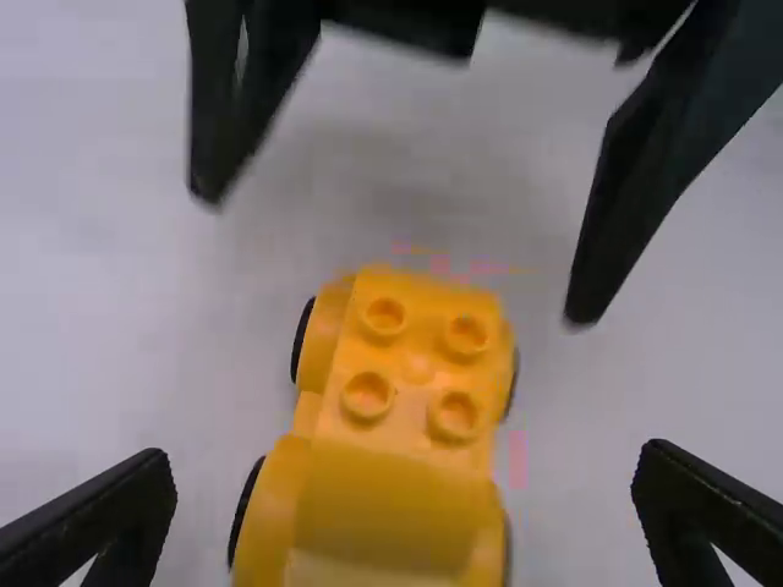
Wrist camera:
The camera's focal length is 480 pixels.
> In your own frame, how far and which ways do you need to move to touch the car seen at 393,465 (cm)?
0.2 cm left; 0.8 cm up; 0.6 cm back
